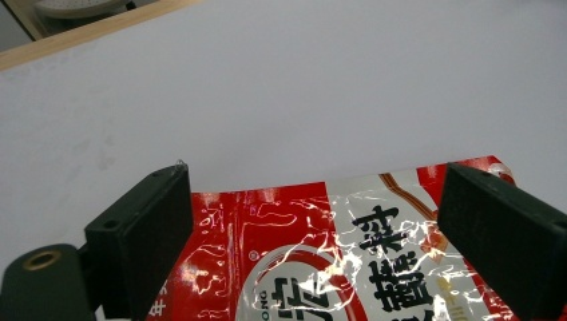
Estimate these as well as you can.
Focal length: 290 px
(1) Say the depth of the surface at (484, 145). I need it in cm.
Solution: 21.0
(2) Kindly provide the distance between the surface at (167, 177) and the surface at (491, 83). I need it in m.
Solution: 0.280
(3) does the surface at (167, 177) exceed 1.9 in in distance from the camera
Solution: yes
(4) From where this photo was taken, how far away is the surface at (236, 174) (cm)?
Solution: 20.1
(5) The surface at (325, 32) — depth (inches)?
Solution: 12.1
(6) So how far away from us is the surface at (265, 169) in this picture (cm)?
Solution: 20.3
